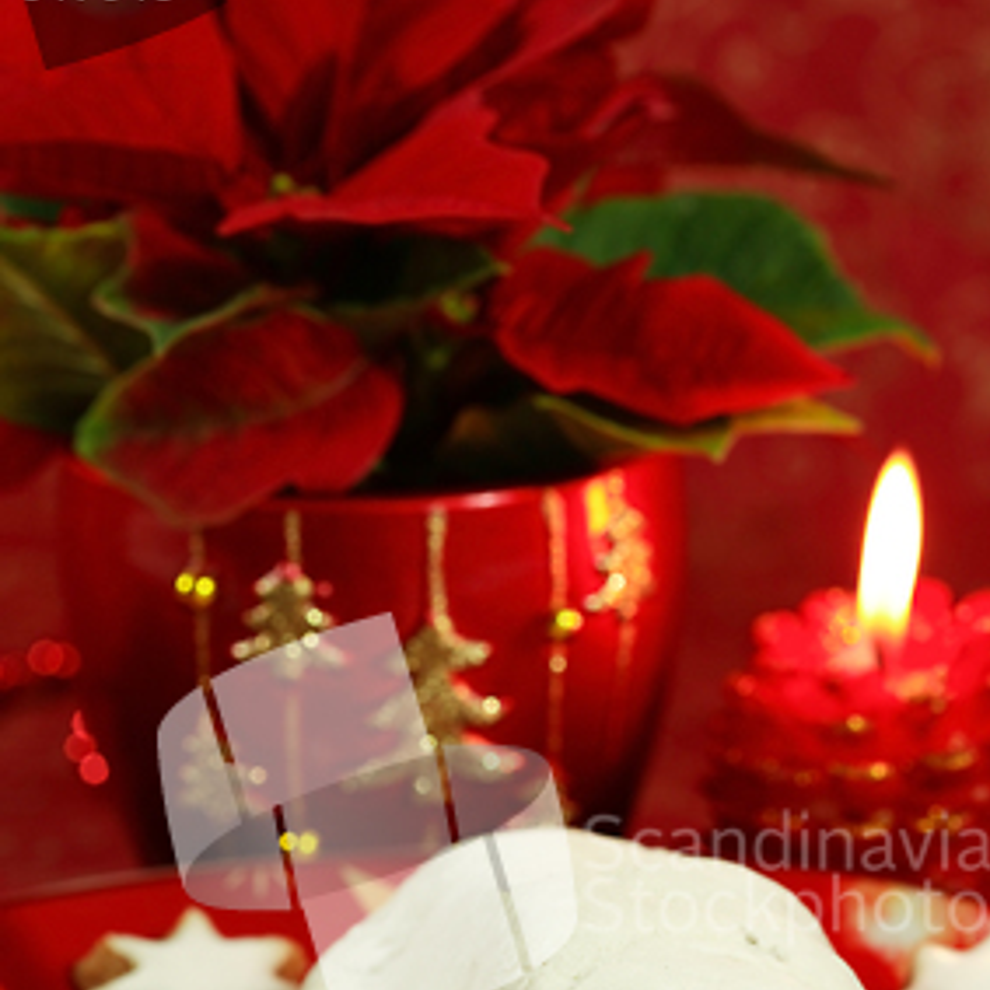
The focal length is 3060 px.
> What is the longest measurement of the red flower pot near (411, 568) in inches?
5.0in
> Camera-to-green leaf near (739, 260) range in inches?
27.0in
